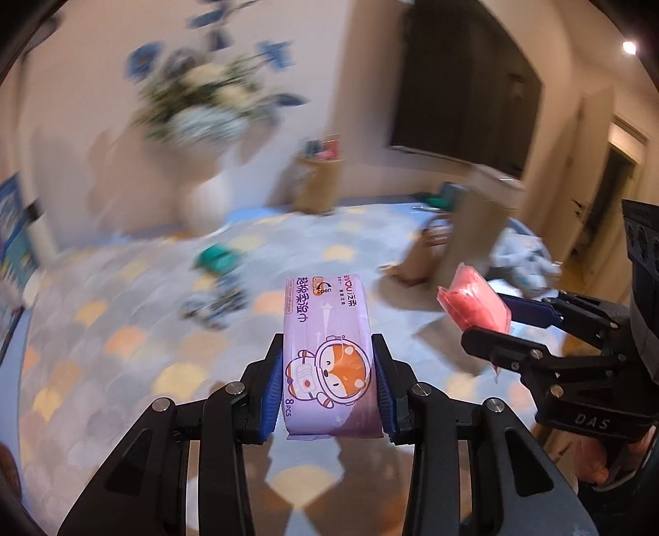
> I want to know how far the point at (166, 215) is from the camera. Answer in inches.
Approx. 16.3 inches.
> Can you see whether the point at (361, 471) or the point at (325, 249) is farther from the camera?
The point at (325, 249).
> Of the point at (330, 145) and the point at (239, 78), which sits deeper in the scene?
The point at (330, 145).
